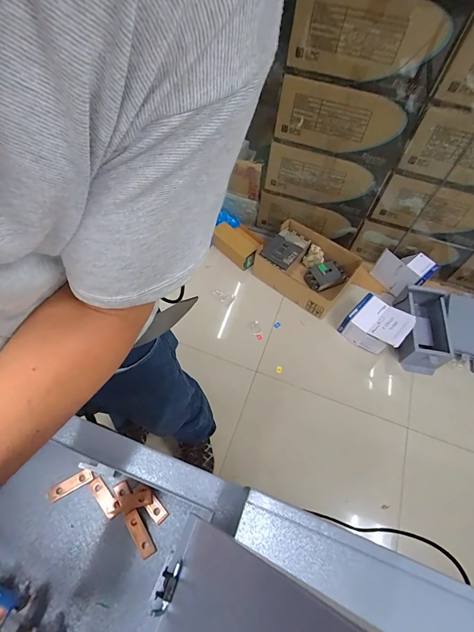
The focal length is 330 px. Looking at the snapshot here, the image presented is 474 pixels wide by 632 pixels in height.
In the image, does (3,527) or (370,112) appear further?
(370,112)

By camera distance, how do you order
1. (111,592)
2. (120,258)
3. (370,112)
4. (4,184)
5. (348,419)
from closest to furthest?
(4,184)
(120,258)
(111,592)
(370,112)
(348,419)

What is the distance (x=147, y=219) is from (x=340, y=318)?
138.2cm

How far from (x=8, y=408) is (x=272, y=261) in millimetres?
1269

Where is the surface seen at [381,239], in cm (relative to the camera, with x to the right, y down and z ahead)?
(62.3, -33.2, 142.3)

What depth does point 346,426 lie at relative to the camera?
132.4 centimetres

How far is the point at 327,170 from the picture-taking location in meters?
1.30

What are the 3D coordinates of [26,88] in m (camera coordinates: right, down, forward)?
(-0.081, -0.087, 0.127)

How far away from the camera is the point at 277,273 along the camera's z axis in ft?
4.69

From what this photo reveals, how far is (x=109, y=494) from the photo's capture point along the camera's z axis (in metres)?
0.48

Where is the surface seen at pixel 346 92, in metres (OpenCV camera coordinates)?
(0.347, -0.711, 1.047)

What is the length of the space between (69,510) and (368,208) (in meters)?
1.40

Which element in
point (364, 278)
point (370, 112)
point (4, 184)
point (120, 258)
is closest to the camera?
point (4, 184)

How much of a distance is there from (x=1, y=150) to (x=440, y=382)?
149.7cm

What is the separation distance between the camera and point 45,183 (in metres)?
0.15

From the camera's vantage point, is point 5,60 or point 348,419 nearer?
point 5,60

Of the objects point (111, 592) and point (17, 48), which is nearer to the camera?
point (17, 48)

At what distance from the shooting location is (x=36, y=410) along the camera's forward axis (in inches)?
9.50

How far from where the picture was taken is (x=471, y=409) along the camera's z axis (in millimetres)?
1267

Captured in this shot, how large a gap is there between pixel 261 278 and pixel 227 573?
1166mm

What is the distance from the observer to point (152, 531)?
45.9 centimetres

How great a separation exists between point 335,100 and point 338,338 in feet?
2.86

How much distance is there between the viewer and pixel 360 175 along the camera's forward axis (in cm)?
126.9
